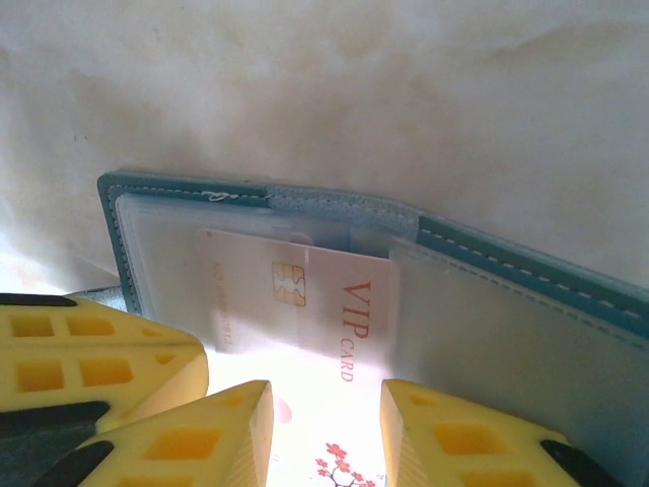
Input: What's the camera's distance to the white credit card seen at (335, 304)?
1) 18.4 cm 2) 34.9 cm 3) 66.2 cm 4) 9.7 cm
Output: 4)
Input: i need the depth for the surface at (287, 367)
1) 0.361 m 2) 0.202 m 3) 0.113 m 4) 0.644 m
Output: 3)
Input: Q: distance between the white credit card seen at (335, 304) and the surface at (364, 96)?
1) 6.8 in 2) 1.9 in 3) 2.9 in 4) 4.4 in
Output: 2)
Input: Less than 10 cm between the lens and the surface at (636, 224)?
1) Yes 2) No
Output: 1)
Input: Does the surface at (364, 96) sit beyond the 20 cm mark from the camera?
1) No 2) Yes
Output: 1)
